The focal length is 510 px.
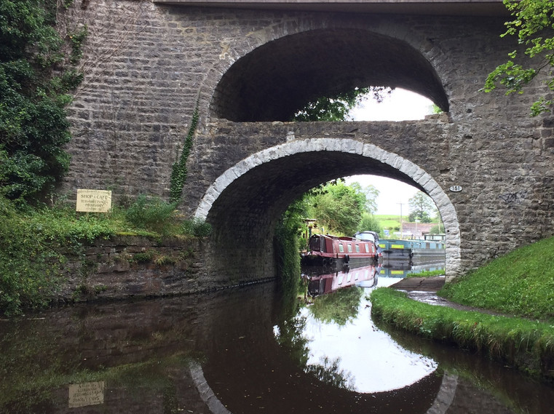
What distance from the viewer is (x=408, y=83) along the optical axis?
45.2ft

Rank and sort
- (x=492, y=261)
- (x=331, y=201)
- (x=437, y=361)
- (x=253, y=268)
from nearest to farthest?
(x=437, y=361)
(x=492, y=261)
(x=253, y=268)
(x=331, y=201)

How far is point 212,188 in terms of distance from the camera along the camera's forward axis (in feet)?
36.8

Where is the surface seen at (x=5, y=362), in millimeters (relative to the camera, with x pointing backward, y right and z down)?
(-4971, -2520, 1455)

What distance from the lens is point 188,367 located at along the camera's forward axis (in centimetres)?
515

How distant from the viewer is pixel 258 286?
14602mm

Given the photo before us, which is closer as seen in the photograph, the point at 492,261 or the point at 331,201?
the point at 492,261

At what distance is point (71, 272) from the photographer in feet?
30.4

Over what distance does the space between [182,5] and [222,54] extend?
149 cm

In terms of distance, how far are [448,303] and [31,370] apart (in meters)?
6.29

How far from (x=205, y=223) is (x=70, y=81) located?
4279 mm

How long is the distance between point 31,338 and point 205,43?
7676mm

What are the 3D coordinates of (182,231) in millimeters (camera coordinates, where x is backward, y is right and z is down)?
(-11049, -1991, 512)

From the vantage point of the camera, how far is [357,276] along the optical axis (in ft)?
71.0

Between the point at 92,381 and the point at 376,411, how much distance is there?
245 centimetres

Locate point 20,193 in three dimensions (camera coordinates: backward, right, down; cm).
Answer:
(-1035, -494, -26)

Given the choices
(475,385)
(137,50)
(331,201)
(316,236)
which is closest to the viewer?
(475,385)

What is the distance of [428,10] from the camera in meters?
10.5

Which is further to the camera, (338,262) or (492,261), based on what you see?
(338,262)

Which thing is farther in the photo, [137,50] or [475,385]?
[137,50]

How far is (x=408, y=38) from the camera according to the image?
10832 mm

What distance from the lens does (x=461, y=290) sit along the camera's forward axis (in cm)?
891

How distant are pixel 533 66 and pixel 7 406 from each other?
1036 centimetres
